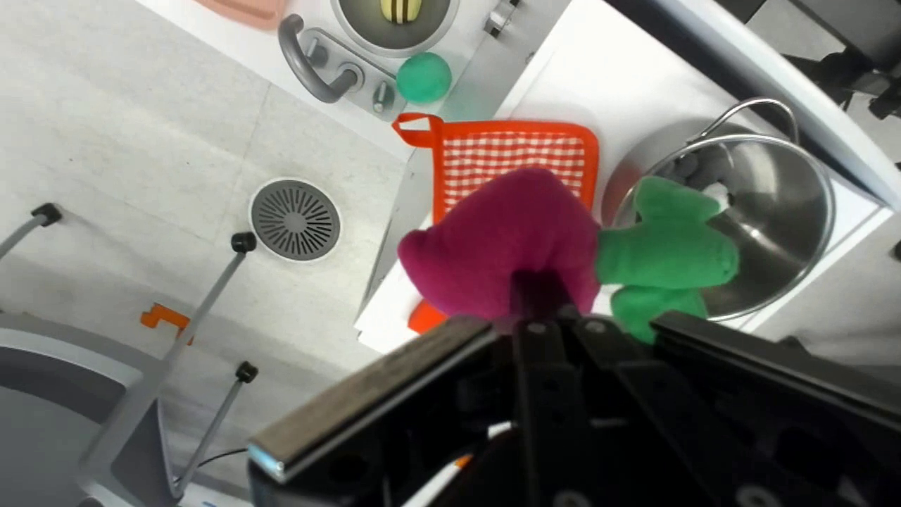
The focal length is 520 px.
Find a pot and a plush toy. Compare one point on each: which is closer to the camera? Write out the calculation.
Pot: at (777, 219), depth ≈ 32.4 cm
Plush toy: at (521, 227), depth ≈ 16.3 cm
Compare the depths: 16.3 < 32.4
Answer: plush toy
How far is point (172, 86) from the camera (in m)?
1.22
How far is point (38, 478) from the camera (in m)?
0.90
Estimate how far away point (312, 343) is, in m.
1.59
